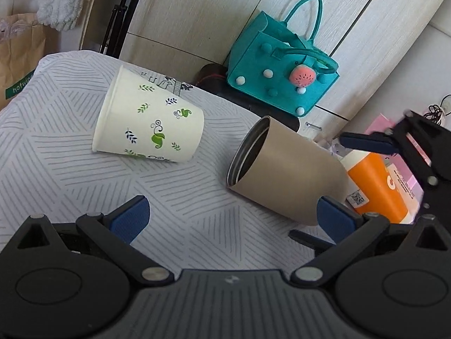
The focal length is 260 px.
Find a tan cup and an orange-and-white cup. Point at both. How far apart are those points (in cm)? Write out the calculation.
Tan cup: pixel (289, 171), depth: about 21.2 cm
Orange-and-white cup: pixel (376, 182), depth: about 29.5 cm
Difference across the image: about 14.2 cm
Depth difference = 29.5 - 21.2 = 8.3 cm
Distance = sqrt(difference across the image^2 + depth difference^2) = sqrt(14.2^2 + 8.3^2) = 16.4 cm
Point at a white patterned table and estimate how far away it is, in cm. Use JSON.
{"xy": [35, 138], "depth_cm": 16.7}
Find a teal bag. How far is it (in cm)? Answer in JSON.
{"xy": [280, 71], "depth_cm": 69.8}
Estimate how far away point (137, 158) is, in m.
0.214
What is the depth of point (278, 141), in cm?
21.2
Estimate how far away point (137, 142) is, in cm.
18.4
